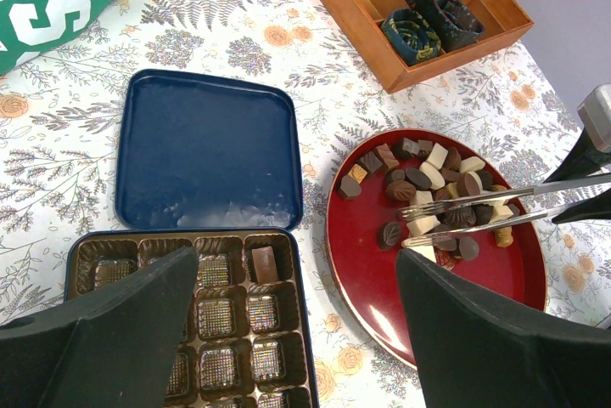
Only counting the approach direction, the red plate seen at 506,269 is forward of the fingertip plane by 16 cm.
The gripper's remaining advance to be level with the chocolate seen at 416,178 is 24 cm.
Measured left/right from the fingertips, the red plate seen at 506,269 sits 27 cm right.
